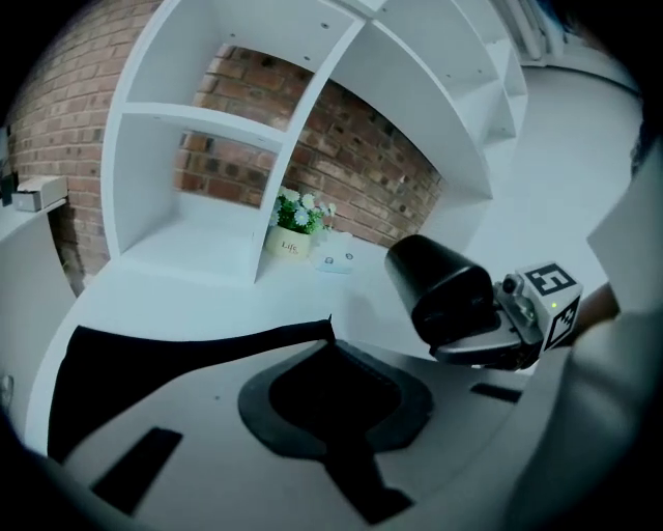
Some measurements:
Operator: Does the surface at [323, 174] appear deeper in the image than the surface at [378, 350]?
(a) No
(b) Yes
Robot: b
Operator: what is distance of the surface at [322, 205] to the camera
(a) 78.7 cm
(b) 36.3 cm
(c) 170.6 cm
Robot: b
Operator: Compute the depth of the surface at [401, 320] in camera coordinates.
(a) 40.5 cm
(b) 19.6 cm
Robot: a
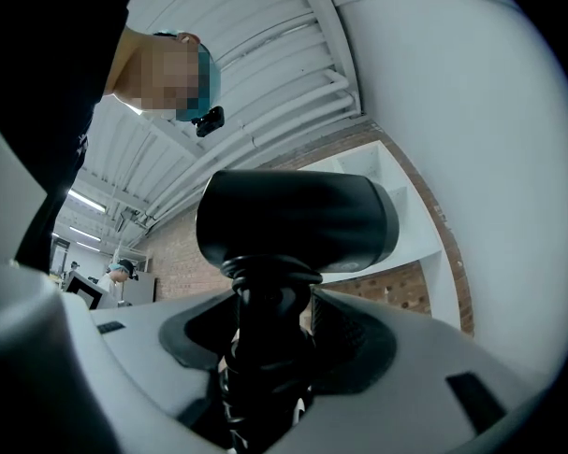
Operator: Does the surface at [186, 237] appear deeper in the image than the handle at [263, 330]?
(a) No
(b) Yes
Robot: b
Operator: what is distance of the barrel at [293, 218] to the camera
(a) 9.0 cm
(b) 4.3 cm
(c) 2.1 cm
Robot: a
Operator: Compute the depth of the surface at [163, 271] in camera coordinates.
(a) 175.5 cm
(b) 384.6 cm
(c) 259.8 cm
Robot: a
